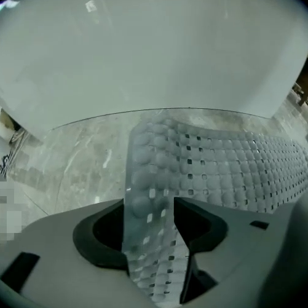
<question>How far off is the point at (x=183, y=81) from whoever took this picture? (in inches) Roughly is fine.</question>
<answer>7in</answer>
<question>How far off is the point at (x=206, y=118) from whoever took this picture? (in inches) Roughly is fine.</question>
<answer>9in</answer>
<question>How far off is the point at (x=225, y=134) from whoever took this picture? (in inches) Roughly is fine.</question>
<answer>7in</answer>
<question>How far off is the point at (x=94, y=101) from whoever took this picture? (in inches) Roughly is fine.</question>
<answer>9in</answer>
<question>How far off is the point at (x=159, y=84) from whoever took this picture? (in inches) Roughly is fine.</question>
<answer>7in</answer>
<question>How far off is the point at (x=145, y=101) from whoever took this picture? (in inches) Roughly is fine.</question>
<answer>9in</answer>
